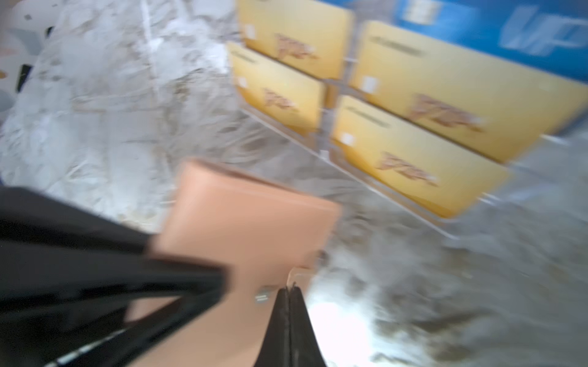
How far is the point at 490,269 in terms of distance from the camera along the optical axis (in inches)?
4.89

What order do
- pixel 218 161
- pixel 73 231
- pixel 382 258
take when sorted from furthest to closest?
pixel 218 161
pixel 382 258
pixel 73 231

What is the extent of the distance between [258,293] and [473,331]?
0.429 feet

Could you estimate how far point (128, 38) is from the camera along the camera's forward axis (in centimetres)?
27.2

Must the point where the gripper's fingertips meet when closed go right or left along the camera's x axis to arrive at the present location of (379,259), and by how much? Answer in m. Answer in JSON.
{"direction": "right", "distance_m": 0.063}

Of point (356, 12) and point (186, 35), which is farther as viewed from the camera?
point (186, 35)

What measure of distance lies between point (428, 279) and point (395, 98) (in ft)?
0.355

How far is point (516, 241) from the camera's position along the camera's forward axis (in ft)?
0.402

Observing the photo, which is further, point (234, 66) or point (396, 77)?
point (234, 66)

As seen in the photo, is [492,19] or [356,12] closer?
[492,19]

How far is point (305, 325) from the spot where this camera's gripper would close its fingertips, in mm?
24

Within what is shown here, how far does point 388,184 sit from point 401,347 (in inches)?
3.87

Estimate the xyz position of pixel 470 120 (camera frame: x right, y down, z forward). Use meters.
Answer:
(0.083, -0.026, 0.095)

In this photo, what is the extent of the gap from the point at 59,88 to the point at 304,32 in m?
0.402

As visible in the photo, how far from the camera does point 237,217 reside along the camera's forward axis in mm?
80

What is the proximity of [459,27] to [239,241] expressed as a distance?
0.124 meters

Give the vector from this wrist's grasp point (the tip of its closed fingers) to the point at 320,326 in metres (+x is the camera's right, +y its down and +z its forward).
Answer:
(0.022, 0.047, 0.054)

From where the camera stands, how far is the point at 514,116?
8.4cm

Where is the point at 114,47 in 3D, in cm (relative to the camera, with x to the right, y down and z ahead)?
(-23.7, -17.1, 27.8)

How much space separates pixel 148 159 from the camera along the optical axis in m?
0.227

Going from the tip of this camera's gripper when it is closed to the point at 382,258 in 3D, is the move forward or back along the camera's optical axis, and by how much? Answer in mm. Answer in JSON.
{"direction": "forward", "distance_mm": 48}

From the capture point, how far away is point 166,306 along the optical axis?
79 millimetres

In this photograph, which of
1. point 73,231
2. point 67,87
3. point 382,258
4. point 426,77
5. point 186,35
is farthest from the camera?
point 67,87

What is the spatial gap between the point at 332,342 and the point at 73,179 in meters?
0.349

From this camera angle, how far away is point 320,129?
14.8 cm

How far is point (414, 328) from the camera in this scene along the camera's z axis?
131mm

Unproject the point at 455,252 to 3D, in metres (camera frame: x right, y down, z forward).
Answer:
(0.105, 0.042, 0.131)
